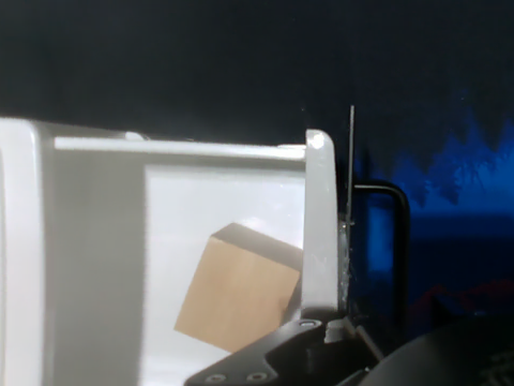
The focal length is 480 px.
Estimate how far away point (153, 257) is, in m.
0.300
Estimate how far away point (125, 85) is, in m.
0.387
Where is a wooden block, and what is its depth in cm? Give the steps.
Position in the image: (247, 272)
Edge pixels: (195, 272), (285, 308)
Size in pixels = √((285 - 195)² + (308 - 272)²) = 97 px
Actual size ≈ 4.8 cm
Depth = focal length · actual size / size in pixels = 480 · 4.8 / 97 = 23.8 cm
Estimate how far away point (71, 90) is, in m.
0.390
